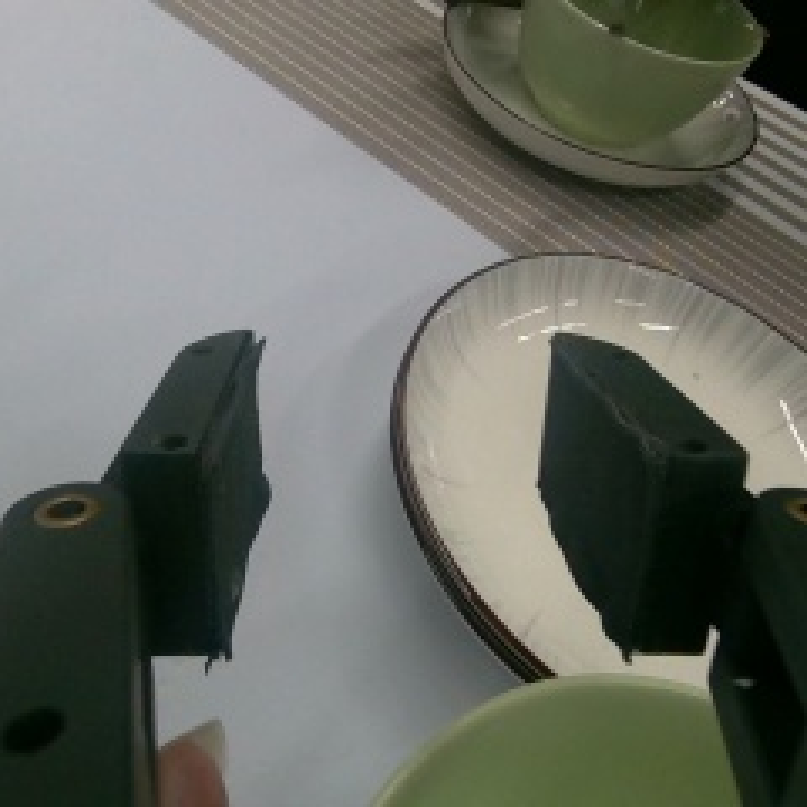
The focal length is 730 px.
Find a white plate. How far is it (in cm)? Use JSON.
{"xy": [674, 159], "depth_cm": 38.3}
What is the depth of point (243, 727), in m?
0.190
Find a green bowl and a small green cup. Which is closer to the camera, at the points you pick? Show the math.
Green bowl: pixel (590, 741), depth ≈ 13.4 cm
Small green cup: pixel (630, 62), depth ≈ 32.9 cm
Depths: 13.4 < 32.9
Answer: green bowl
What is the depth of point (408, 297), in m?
0.300
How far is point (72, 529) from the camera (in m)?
0.071
